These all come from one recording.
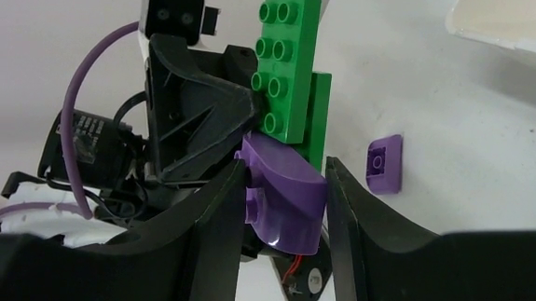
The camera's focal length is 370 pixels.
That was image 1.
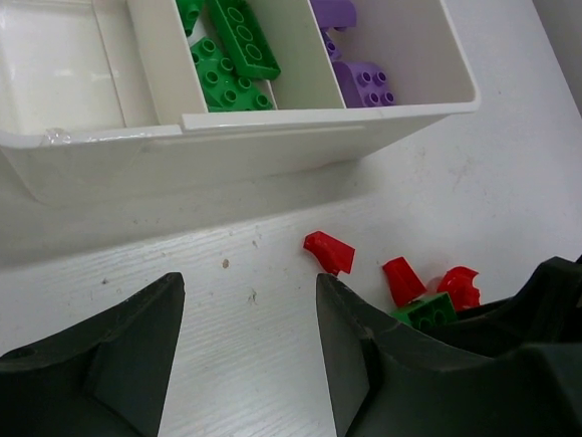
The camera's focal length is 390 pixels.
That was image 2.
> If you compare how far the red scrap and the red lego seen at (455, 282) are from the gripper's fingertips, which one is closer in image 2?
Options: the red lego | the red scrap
the red scrap
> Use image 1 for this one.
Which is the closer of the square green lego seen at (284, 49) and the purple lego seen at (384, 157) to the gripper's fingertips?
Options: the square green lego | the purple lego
the square green lego
